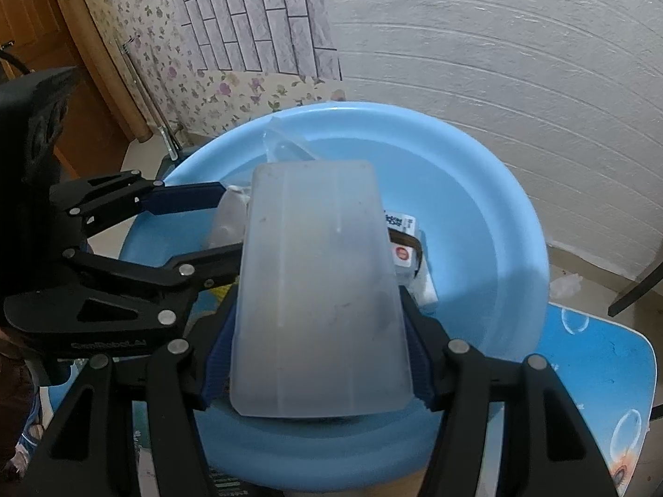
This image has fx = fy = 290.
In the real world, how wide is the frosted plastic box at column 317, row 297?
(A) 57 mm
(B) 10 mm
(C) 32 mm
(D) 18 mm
A
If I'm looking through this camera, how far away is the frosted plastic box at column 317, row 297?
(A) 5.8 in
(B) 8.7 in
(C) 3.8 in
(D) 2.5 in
C
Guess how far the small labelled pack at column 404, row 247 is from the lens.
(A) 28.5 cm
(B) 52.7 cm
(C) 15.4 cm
C
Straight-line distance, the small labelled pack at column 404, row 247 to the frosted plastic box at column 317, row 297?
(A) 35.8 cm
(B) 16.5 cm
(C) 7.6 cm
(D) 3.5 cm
C
